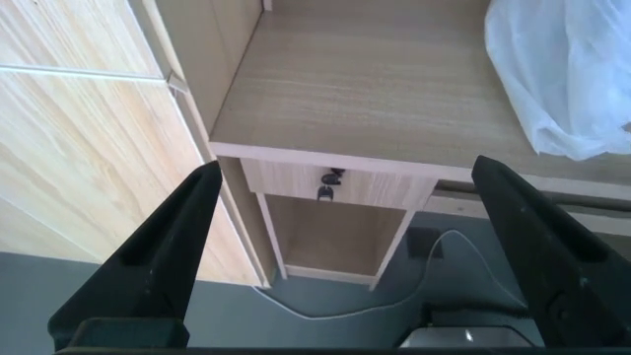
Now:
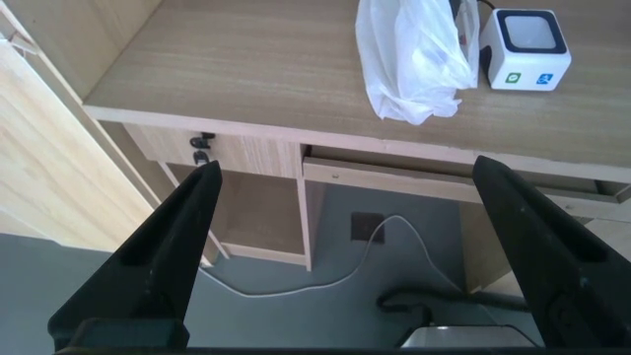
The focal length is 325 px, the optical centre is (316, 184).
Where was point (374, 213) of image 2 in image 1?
[429, 228]
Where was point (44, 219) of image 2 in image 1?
[106, 246]
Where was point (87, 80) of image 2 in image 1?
[210, 113]
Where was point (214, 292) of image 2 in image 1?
[275, 315]
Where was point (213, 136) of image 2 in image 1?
[342, 172]
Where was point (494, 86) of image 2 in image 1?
out of view
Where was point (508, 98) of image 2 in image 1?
out of view
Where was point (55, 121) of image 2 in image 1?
[174, 158]
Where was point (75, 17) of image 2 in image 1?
[209, 47]
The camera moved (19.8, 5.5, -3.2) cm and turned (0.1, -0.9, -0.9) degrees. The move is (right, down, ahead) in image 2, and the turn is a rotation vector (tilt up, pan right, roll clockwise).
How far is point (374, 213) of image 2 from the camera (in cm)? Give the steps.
Same point in image 1: (429, 228)
Lens distortion: small
Corrected for the turn = (429, 228) rotated by (-0.1, 0.9, 0.9) degrees = (434, 231)
Disparity in x = 434 − 374 = 60 px
Pixels from centre = 434 − 316 = 118 px
Depth = (focal length × move right − pixels from centre × move ahead) ÷ disparity = (325 × 19.8 − 118 × (-3.2)) ÷ 60 = (6435 − (-377.6)) ÷ 60 = 6812.6 ÷ 60 = 113.5 cm
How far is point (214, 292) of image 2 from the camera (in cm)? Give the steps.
Same point in image 1: (275, 315)
Lens distortion: small
Corrected for the turn = (275, 315) rotated by (-0.1, 0.9, 0.9) degrees = (278, 315)
Disparity in x = 278 − 214 = 64 px
Pixels from centre = 278 − 316 = -38 px
Depth = (focal length × move right − pixels from centre × move ahead) ÷ disparity = (325 × 19.8 − (-38) × (-3.2)) ÷ 64 = (6435 − 121.6) ÷ 64 = 6313.4 ÷ 64 = 98.6 cm
